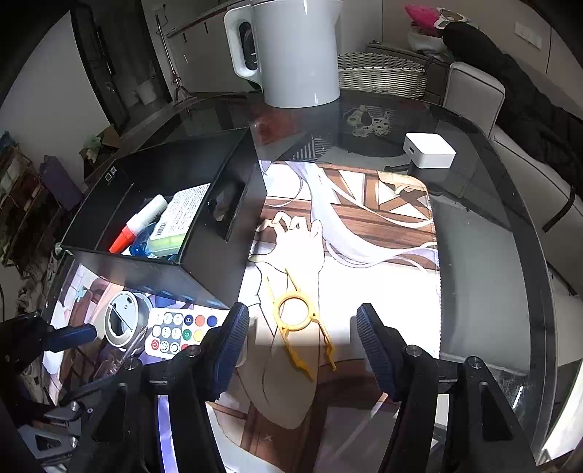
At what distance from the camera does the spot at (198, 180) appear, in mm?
195
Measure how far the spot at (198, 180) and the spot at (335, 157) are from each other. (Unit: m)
0.149
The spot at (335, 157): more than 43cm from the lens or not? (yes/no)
no
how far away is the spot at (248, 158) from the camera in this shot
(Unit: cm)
15.5
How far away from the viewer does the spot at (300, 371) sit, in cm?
12.7
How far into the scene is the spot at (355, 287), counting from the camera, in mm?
152
